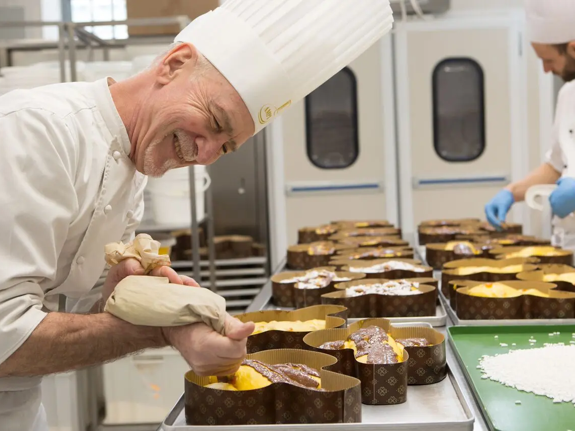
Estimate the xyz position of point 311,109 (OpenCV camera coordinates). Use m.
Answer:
(0.20, -0.86, 5.28)

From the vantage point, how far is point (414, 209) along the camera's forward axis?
5321 mm

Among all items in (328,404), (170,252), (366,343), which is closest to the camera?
(328,404)

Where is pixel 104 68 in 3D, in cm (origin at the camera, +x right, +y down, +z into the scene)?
(-94, -76, 335)

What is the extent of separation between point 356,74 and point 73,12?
2.63 metres

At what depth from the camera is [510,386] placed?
1.20 meters

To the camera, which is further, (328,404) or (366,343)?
(366,343)

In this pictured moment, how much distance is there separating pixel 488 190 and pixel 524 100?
774 mm

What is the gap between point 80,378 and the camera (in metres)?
3.03

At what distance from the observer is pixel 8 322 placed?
0.92 metres

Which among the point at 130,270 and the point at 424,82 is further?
the point at 424,82

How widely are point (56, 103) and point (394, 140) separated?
4401 millimetres

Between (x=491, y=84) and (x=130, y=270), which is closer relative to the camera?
(x=130, y=270)

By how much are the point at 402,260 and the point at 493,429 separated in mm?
1368

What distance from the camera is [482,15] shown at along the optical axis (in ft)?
16.9

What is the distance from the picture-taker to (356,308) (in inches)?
68.6

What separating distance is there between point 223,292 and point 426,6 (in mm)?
2767

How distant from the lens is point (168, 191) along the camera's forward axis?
3615 millimetres

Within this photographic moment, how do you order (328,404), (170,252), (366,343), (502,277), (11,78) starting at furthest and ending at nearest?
(170,252)
(11,78)
(502,277)
(366,343)
(328,404)

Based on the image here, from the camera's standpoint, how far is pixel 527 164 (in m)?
5.26

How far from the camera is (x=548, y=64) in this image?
2.70 meters

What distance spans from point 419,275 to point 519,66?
11.9 ft

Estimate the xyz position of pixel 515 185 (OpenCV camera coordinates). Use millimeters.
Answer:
(1131, -151, 3207)
